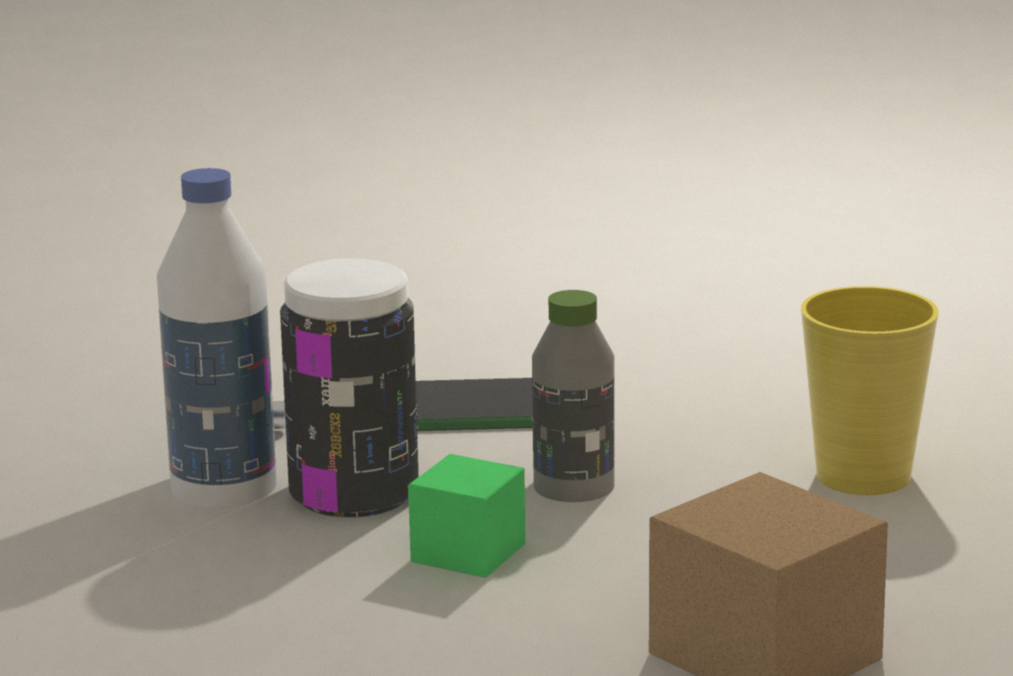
distance from the bottle seen at x=215, y=353 to the spot at pixel x=199, y=229 is roughly 0.08 meters
The segment joining the cup seen at x=866, y=384 and the cube seen at x=467, y=514 has a length of 0.26 meters.
The spot at pixel x=206, y=252 sits 1.60 meters from the camera.
The distance between the camera and the cube seen at x=467, y=514 comes out to 1.54 meters.
The scene depth at the cup seen at x=866, y=384 is 1.61 meters.
